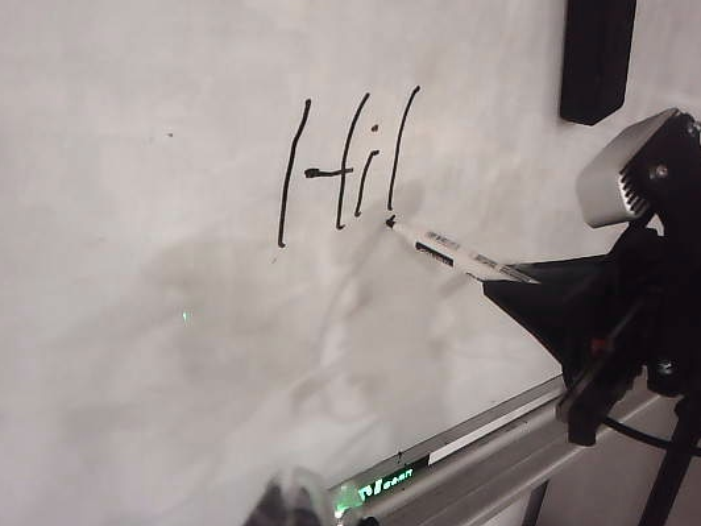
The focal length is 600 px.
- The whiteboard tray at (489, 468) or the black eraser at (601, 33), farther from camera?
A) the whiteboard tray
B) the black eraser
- A
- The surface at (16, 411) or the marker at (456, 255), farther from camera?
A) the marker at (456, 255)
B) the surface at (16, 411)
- A
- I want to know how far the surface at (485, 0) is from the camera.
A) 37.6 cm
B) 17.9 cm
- A
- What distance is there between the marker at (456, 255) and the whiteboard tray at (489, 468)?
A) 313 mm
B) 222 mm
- A
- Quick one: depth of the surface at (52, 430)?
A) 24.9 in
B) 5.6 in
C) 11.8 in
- C
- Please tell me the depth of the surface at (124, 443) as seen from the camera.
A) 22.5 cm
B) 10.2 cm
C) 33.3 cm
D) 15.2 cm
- C
